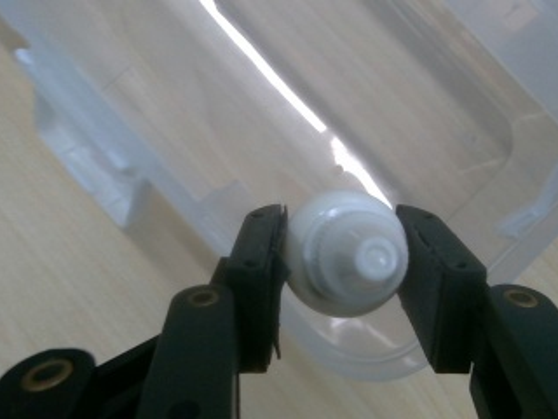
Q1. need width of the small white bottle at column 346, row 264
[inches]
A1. 1.1 inches.

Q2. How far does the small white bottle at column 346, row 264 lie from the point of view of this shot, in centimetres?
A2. 7.8 centimetres.

